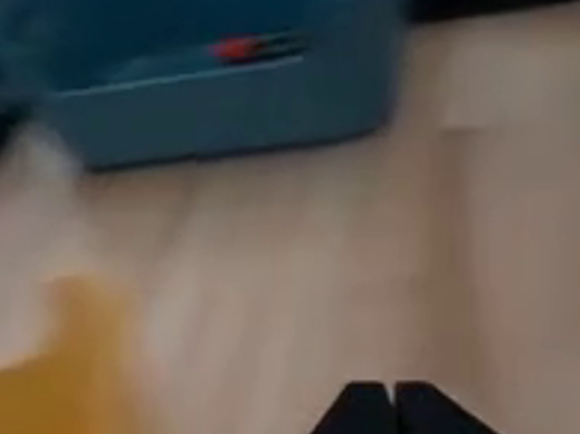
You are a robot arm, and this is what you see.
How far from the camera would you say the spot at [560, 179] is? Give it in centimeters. 39.1 cm
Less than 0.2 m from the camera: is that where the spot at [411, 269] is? no
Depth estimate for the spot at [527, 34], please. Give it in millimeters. 498 mm
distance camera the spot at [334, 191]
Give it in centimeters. 42.5 cm
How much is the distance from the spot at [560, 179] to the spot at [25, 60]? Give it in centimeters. 26.6 cm
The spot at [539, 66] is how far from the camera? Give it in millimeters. 469 mm
